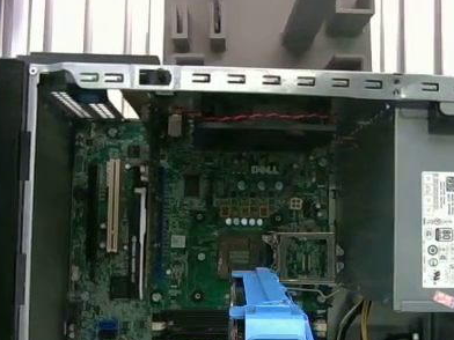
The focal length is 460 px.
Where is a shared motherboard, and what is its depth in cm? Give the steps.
Position in the image: (174, 215)
Endpoints: (72, 245), (335, 256)
Size in pixels = √((335 − 72)² + (256 − 245)²) = 263 px
True size ≈ 24.3 cm
Depth = focal length × true size ÷ size in pixels = 460 × 24.3 ÷ 263 = 42.5 cm
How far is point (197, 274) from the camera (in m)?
0.434
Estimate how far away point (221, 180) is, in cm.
43.8
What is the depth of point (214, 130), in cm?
30.9
